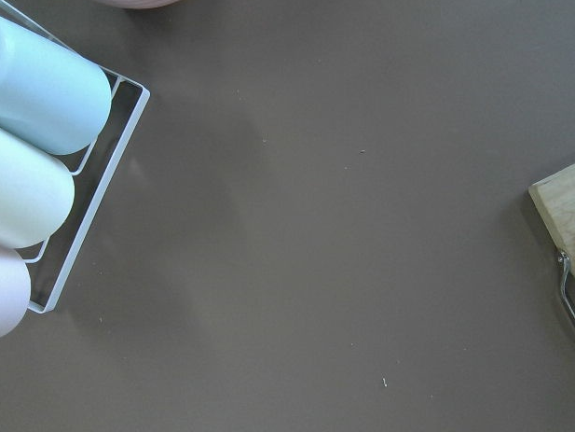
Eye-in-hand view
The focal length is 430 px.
Guess how far point <254, 337> is from the lens. Use centimetres. Answer in a sentence.
Measured from the camera, point <254, 337> is 38.9 cm away.
Guess how far point <395, 144> is from the lens. Use centimetres. Answer in a sentence.
Measured from the camera, point <395, 144> is 38.8 cm away.
Guess how far point <121, 133> is from the lens. Use centimetres. Answer in a sentence.
Measured from the camera, point <121, 133> is 40.1 cm away.
Guess how far point <206, 331> is from the lens. Use centimetres. Answer in a sentence.
Measured from the camera, point <206, 331> is 39.2 cm away.
Guess how far point <29, 129> is from the lens. Use centimetres. Answer in a sentence.
Measured from the camera, point <29, 129> is 28.5 cm away.
Guess how far point <215, 133> is from the lens. Use centimetres. Answer in a sentence.
Measured from the camera, point <215, 133> is 39.9 cm away.
I need the actual distance from point <395, 144> to point <206, 331>, not the on-screen one. Use centimetres. Answer in a sentence.
The 3D distance between point <395, 144> and point <206, 331> comes to 23.9 cm.
